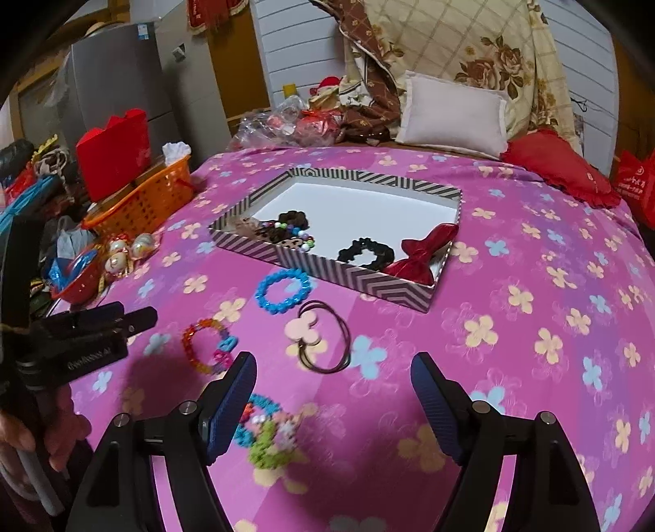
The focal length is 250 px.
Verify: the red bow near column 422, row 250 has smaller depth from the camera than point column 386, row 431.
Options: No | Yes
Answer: No
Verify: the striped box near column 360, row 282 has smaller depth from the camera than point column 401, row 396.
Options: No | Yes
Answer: No
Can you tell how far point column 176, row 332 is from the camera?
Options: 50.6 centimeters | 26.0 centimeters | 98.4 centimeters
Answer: 26.0 centimeters
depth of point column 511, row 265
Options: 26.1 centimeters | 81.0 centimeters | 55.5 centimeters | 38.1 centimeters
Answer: 26.1 centimeters
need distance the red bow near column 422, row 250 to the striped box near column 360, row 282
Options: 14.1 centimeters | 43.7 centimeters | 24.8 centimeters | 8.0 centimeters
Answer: 8.0 centimeters
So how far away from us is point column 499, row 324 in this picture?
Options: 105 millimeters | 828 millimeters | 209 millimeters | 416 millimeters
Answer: 209 millimeters
